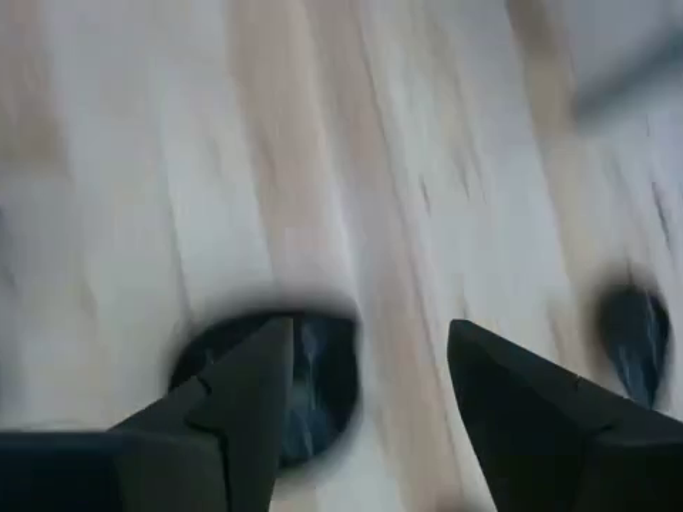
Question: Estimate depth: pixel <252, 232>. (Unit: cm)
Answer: Approximately 24 centimetres.

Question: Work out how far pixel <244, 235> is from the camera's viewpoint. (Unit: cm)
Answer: About 24 centimetres.

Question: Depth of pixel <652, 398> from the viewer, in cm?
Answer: Depth: 26 centimetres.

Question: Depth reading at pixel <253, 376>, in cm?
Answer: 7 centimetres, roughly.

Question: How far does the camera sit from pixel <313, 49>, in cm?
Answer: That's 26 centimetres.

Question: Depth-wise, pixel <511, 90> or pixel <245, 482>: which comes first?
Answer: Pixel <245, 482>.

